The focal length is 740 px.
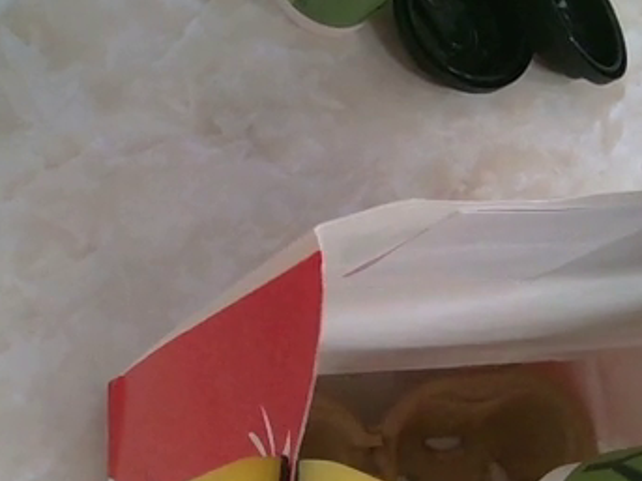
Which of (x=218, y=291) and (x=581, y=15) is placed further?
(x=581, y=15)

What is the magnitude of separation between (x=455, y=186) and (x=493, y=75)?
0.07 meters

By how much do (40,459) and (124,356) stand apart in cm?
5.5

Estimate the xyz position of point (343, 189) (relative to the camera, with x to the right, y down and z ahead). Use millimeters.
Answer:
(11, -26, 386)

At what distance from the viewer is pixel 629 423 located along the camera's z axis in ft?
0.92

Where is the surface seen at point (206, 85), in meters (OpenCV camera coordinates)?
(-0.059, -0.080, 0.374)

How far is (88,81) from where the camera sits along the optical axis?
35.4cm

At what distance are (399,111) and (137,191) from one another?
152 mm

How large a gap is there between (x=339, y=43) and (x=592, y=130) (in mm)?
165

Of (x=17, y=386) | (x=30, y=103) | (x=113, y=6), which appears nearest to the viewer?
(x=17, y=386)

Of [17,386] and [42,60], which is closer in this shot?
[17,386]

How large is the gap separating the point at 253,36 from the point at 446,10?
117 millimetres

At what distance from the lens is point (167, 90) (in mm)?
366

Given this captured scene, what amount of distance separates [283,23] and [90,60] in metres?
0.11

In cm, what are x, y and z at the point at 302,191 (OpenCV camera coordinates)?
(-1.0, -2.5, 37.6)

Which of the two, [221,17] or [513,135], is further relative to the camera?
[513,135]

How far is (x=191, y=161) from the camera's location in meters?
0.36

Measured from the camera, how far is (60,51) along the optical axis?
0.35 meters

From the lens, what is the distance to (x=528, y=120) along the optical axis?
0.44 meters

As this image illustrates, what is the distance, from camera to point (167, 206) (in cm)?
35.1

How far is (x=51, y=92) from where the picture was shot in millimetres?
346

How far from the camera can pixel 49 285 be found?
1.064 feet

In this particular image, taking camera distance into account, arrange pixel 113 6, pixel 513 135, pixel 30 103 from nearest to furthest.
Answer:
pixel 30 103 < pixel 113 6 < pixel 513 135
